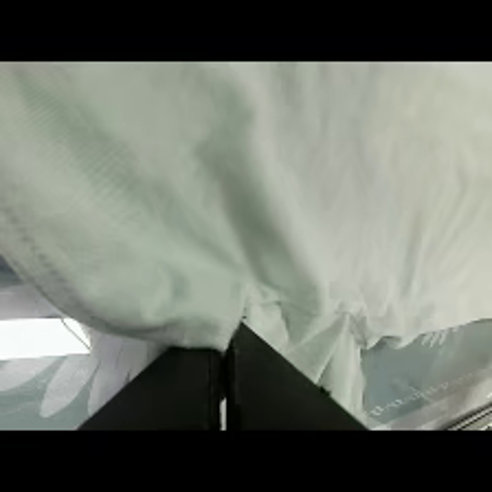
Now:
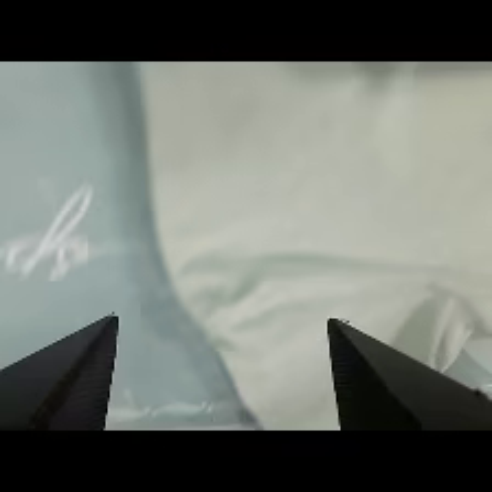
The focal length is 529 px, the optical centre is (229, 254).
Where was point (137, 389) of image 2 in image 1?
out of view
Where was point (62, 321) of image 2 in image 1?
out of view
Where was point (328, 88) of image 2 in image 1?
out of view
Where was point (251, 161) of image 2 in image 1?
out of view
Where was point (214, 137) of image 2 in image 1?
out of view
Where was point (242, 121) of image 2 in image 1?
out of view
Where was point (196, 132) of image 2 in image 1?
out of view
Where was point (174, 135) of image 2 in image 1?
out of view
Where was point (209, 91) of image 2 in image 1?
out of view
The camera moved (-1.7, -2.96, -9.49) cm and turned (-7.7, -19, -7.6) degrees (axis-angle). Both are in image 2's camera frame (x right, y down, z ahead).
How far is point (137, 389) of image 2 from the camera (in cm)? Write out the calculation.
In image 1: out of view, so can't triangulate
Estimated depth ~ 28.7 cm
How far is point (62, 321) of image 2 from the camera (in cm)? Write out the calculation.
In image 1: out of view, so can't triangulate
Estimated depth ~ 24.1 cm
